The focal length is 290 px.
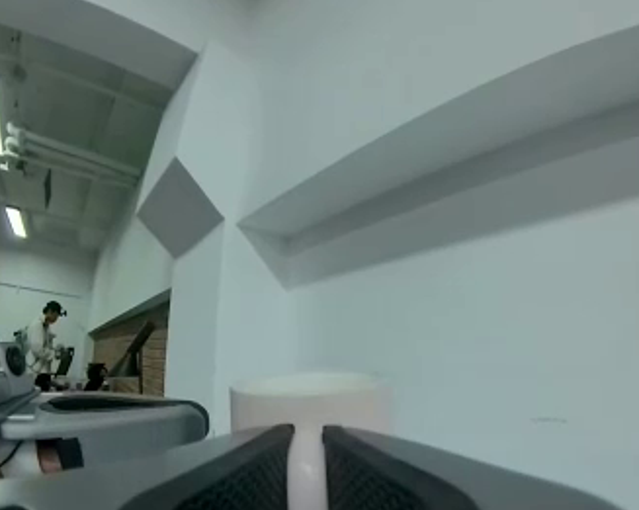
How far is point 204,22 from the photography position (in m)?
0.970

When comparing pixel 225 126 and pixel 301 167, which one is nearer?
pixel 301 167

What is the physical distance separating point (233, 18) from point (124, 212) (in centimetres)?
265.2

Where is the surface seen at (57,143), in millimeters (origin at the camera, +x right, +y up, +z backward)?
(-2398, 1083, -2115)

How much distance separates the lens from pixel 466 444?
0.392m

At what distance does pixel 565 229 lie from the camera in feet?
1.226

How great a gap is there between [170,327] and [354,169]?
0.781 metres

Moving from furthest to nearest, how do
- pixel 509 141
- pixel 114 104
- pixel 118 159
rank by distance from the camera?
pixel 118 159 → pixel 114 104 → pixel 509 141

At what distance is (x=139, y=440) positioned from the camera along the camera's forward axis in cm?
11.4

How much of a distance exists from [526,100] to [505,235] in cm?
21.2

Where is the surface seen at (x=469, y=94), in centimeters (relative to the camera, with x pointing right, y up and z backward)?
(21.1, 22.9, -36.8)

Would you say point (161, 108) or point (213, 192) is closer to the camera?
point (213, 192)

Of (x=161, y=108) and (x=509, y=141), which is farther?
(x=161, y=108)

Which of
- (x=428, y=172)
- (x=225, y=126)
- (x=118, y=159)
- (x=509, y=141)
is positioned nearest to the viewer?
(x=509, y=141)

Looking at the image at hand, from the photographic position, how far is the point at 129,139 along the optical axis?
102.83 inches

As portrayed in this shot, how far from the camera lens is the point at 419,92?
1.388 feet

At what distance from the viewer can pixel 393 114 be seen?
0.452 meters

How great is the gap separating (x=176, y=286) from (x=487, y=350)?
0.923 meters

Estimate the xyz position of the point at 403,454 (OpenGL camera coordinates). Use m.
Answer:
(0.028, -0.064, -0.081)

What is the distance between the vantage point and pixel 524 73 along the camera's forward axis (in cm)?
31.7

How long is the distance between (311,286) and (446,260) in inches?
13.74

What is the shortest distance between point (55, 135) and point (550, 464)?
4.098 meters

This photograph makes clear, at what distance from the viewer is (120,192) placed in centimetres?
331.3
